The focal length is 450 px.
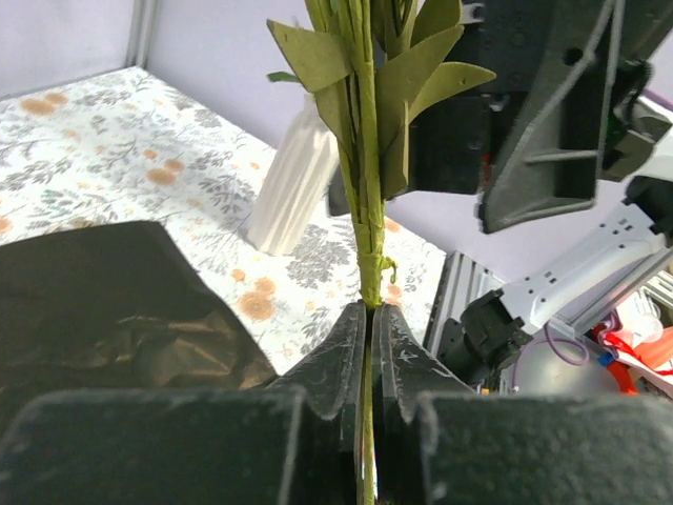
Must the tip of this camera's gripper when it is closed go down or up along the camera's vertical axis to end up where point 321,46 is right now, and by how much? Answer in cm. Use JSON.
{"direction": "up", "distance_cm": 6.7}

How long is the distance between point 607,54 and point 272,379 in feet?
1.521

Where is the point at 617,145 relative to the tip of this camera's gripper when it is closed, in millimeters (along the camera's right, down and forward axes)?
(180, -94, 143)

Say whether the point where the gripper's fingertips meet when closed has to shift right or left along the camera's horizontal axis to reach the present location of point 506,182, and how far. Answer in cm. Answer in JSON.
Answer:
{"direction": "right", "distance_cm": 5.0}

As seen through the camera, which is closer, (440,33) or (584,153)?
(440,33)

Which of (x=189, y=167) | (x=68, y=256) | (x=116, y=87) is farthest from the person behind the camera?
(x=116, y=87)

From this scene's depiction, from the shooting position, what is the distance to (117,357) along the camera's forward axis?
47.6 centimetres

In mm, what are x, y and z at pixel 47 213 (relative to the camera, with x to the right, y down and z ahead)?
(-348, -48, 582)

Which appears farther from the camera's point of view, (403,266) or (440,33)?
(403,266)

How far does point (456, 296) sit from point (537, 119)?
0.660 meters

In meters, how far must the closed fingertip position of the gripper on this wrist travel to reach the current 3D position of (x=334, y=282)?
0.552

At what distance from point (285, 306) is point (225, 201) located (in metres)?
0.214

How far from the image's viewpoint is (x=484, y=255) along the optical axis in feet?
2.954

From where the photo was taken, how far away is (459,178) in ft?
0.789

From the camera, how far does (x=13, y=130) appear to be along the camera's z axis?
658 mm

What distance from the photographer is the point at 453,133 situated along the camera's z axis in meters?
0.231

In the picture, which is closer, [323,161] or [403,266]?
[323,161]

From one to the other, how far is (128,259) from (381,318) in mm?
511

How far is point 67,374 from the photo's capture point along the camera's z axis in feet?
1.468

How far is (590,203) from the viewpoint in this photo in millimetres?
189

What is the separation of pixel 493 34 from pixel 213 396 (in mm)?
224

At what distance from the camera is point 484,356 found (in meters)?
0.569

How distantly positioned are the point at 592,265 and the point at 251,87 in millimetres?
685

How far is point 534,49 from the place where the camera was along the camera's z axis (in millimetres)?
190

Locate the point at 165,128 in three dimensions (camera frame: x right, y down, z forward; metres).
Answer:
(-0.290, -0.211, 0.805)

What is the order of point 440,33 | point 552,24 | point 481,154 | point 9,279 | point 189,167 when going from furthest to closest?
point 189,167, point 9,279, point 481,154, point 552,24, point 440,33

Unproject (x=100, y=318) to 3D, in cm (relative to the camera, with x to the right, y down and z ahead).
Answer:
(-24.7, 6.9, 49.9)
